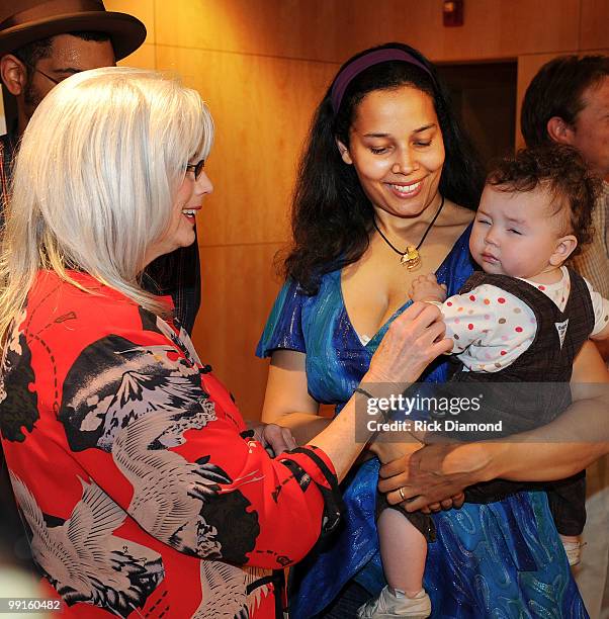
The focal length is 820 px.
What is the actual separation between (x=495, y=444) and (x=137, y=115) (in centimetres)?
74

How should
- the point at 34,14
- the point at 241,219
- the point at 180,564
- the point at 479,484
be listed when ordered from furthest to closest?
the point at 241,219
the point at 34,14
the point at 479,484
the point at 180,564

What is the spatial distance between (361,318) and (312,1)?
1.82m

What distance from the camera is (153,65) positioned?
3014 mm

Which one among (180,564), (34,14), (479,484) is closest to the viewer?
(180,564)

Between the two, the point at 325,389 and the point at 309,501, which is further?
the point at 325,389

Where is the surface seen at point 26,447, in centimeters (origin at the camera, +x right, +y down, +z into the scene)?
(-32, 16, 95)

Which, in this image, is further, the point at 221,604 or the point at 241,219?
the point at 241,219

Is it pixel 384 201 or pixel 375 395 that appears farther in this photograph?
pixel 384 201

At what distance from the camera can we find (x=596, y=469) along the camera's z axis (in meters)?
1.91

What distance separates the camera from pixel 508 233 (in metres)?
1.30

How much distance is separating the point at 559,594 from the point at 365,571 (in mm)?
327

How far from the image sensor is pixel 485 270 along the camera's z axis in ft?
4.42

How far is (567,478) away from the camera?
1.42 meters

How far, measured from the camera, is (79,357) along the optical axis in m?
0.91

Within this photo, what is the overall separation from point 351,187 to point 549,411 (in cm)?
58

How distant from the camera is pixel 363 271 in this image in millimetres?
1516

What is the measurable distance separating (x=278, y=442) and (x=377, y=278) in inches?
13.9

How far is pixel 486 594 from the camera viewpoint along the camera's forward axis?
1.34 meters

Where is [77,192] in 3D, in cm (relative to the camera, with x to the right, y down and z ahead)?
(-27, -14, 96)

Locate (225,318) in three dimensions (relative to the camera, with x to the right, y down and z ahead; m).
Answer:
(-0.33, 0.04, 3.36)

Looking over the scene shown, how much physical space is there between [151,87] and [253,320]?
2.47 m

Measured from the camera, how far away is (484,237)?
52.2 inches
